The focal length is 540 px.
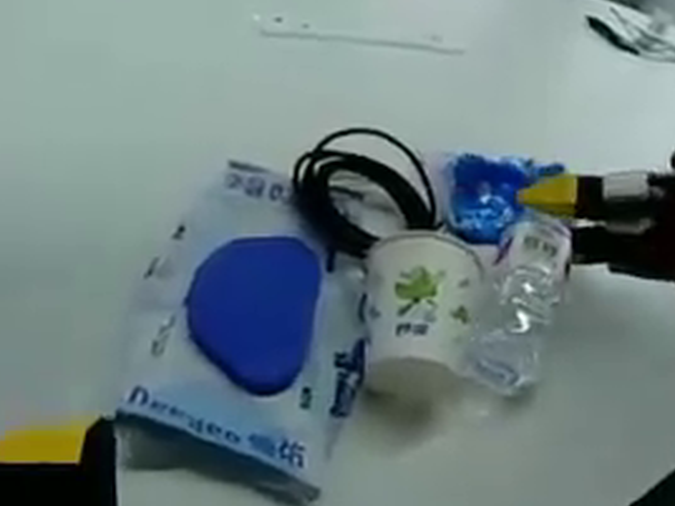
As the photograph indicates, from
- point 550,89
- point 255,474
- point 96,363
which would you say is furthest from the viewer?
point 550,89

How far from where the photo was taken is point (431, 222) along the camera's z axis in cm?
39.2

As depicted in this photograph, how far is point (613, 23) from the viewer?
3.865ft

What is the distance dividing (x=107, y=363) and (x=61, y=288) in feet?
0.19

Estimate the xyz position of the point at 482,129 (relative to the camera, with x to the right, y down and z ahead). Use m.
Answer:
(0.156, -0.133, 0.551)

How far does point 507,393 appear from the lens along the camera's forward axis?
0.32 m

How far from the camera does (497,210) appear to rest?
0.41m

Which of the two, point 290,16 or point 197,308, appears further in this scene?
point 290,16

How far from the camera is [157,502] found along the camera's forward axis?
225 mm

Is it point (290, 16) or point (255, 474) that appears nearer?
point (255, 474)

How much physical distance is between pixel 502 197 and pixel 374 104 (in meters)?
0.18

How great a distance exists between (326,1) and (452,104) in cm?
27.0

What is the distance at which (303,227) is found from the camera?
362mm

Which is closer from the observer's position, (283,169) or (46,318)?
(46,318)

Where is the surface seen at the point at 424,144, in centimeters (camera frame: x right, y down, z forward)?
(8.3, -10.3, 49.7)

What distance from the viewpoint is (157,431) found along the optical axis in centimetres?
22.5

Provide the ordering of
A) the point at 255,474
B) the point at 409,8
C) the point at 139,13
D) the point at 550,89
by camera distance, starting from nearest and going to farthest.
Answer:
the point at 255,474 < the point at 139,13 < the point at 550,89 < the point at 409,8

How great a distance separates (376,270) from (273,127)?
0.670 feet

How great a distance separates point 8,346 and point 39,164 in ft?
0.50

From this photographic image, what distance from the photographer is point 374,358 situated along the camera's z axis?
0.906 feet

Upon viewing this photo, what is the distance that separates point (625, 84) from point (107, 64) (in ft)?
2.82

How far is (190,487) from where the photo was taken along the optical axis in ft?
0.77

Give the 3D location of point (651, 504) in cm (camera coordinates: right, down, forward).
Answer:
(20.7, 18.1, 29.1)
